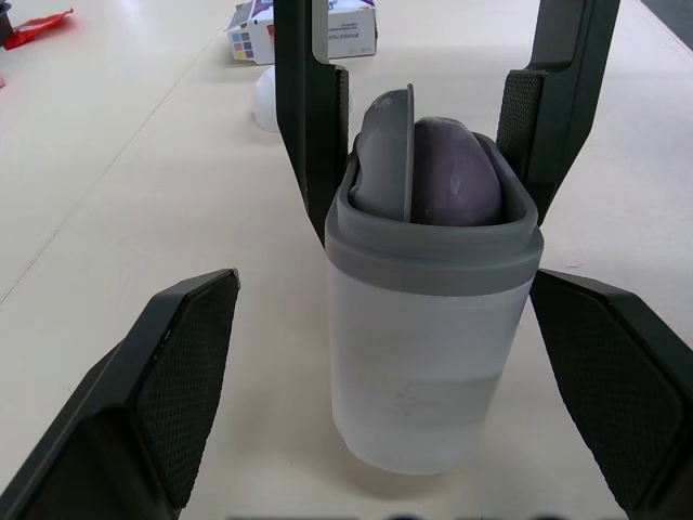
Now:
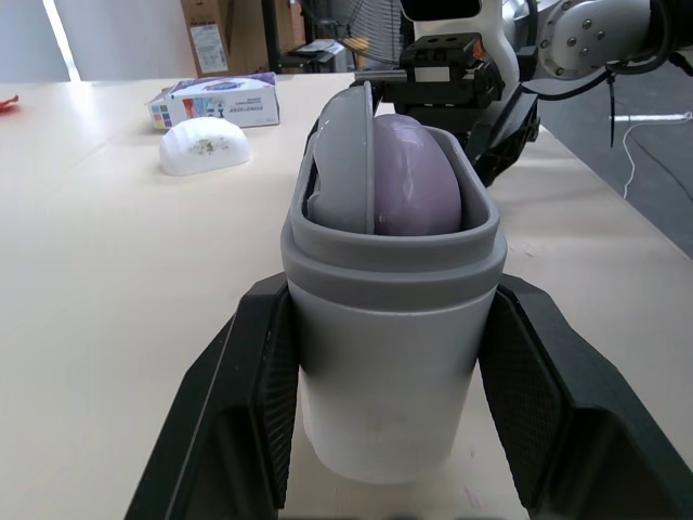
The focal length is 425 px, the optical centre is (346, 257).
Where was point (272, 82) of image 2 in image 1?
[371, 3]
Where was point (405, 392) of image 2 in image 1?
moved
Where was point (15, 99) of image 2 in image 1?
[70, 11]
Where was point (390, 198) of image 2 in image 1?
moved
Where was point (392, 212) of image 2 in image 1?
moved
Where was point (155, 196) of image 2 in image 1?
[259, 165]
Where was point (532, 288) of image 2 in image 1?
on the gripper
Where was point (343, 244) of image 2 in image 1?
moved
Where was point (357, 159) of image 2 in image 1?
moved
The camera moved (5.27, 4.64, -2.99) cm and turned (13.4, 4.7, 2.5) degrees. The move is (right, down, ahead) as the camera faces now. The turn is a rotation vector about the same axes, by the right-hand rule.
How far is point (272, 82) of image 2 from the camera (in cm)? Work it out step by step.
Same point in image 1: (371, 3)
Lens distortion: small
With the camera's turn undone = (371, 3) rotated by (-13.4, -4.7, -2.5) degrees = (327, 123)
Disparity in x = 327 − 272 = 55 px
Pixels from centre = 327 − 346 = -19 px
Depth = (focal length × move right − pixels from centre × move ahead) ÷ disparity = (425 × 5.27 − (-19) × (-2.99)) ÷ 55 = (2239.75 − 56.81) ÷ 55 = 2182.94 ÷ 55 = 39.7 cm
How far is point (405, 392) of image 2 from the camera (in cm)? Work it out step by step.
Same point in image 1: it moved, so can't triangulate
Depth ≈ 8.2 cm
